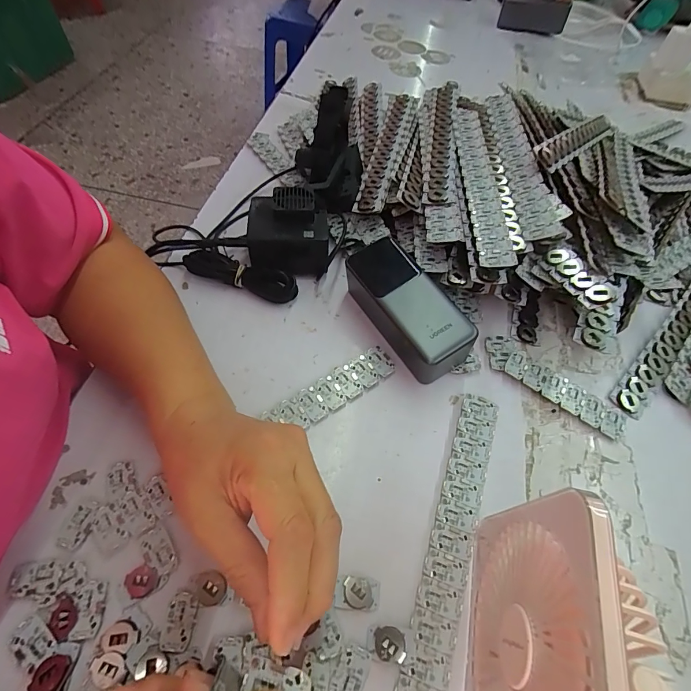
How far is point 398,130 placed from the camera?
47.2 centimetres

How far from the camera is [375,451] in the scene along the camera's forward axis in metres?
0.305

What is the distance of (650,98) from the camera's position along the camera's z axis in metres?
0.649

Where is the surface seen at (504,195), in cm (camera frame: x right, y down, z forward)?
(15.1, -14.2, 36.1)

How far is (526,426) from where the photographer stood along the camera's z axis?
32.5 cm

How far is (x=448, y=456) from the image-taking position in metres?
0.302

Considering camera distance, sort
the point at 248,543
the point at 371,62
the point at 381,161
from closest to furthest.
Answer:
the point at 248,543, the point at 381,161, the point at 371,62

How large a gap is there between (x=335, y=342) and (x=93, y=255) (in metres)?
0.206

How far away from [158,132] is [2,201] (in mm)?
1989

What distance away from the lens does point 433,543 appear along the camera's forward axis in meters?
0.268

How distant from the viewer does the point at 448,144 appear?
0.414 m

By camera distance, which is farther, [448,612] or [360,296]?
[360,296]

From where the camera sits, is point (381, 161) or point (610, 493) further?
point (381, 161)

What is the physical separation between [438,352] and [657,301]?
285 mm

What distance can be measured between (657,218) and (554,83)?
0.339m

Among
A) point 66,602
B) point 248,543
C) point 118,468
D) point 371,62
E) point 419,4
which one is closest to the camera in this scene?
point 248,543

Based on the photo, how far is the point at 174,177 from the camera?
1.659m

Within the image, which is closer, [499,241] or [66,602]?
[66,602]

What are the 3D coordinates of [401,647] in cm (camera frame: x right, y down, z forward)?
(3.4, 18.5, 23.3)

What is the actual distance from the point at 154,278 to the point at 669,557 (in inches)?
17.50

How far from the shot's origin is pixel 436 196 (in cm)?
36.8

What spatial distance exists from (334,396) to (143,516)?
0.530 ft

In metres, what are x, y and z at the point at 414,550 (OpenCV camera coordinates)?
(0.048, 0.144, 0.266)
